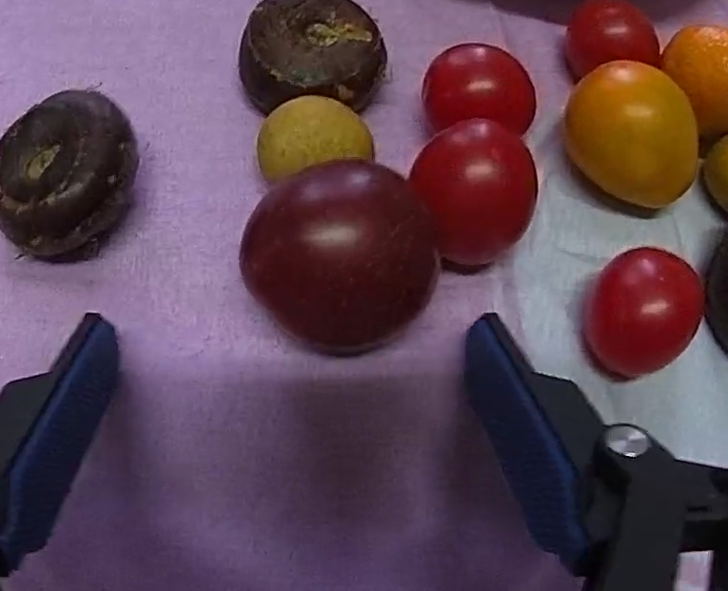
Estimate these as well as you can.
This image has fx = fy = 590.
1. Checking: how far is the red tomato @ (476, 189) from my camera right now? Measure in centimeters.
12
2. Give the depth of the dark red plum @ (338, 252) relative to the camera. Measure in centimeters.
11
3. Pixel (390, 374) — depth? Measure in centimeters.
13
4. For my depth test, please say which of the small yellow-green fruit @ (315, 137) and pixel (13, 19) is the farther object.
pixel (13, 19)
